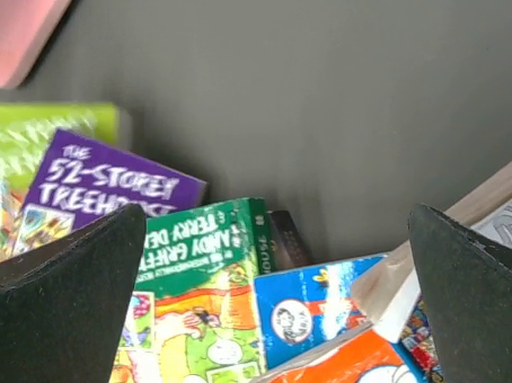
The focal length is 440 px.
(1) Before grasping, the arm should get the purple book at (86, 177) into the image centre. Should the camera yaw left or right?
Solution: left
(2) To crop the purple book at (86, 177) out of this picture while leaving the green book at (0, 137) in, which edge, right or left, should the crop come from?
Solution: right
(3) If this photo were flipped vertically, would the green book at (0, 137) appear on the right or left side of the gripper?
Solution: left
